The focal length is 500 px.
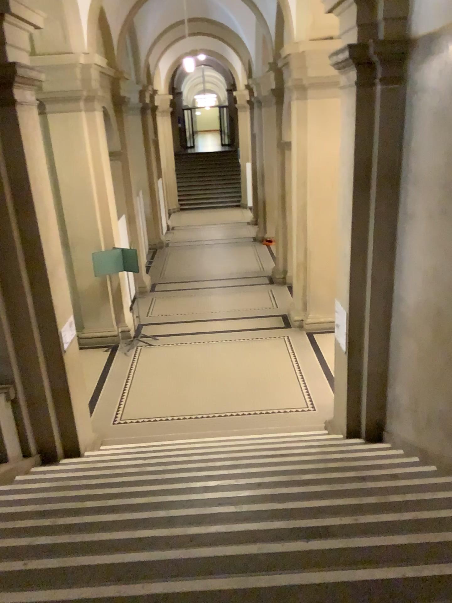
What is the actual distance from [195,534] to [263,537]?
35 cm

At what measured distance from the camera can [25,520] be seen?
309cm

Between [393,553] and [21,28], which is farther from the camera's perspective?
[21,28]

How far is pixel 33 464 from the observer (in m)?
4.80

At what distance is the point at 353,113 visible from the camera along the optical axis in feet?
14.3

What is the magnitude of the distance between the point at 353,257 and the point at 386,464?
1.83m

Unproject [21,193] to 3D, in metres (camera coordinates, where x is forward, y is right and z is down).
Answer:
(4.51, -1.84, -0.92)

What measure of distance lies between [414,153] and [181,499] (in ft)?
10.1

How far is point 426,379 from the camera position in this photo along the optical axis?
375cm

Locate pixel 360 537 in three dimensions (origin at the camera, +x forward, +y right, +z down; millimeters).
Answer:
(2494, 676, 1210)

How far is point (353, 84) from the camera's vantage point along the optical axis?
4297 millimetres

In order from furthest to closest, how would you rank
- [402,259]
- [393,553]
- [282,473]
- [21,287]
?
[21,287] → [402,259] → [282,473] → [393,553]

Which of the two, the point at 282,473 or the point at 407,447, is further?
the point at 407,447

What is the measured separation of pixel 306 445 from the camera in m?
4.80

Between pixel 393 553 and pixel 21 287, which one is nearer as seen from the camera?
pixel 393 553

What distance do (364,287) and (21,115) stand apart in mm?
3701

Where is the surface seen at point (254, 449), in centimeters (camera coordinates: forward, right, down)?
(477, 28, 148)

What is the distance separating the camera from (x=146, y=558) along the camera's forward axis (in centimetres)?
232

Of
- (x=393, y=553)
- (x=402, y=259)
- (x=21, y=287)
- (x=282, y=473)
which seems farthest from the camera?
(x=21, y=287)

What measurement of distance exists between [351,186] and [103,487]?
129 inches

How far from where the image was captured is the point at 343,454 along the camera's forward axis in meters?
4.31

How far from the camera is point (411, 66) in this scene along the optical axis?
3.74 meters

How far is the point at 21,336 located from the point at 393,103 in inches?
153
